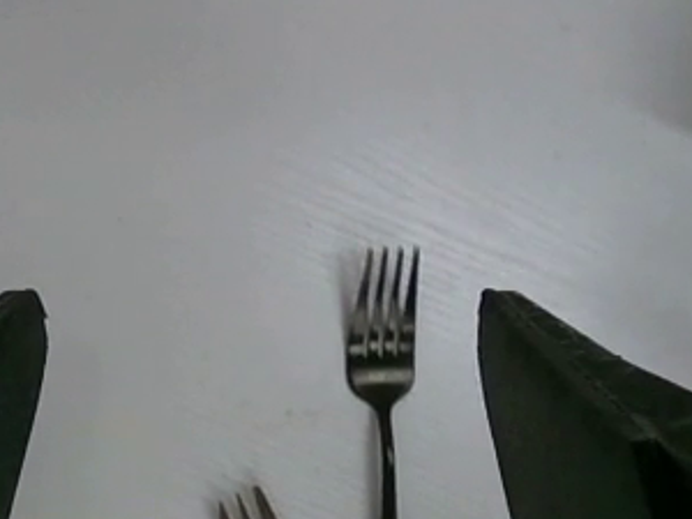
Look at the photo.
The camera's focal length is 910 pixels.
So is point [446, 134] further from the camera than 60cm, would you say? No
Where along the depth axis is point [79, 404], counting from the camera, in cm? 32.0cm
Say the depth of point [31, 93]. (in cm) 32.0cm
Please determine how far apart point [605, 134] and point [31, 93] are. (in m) 0.230m
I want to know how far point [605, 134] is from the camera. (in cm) 37.9cm
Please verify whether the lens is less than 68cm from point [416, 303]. Yes
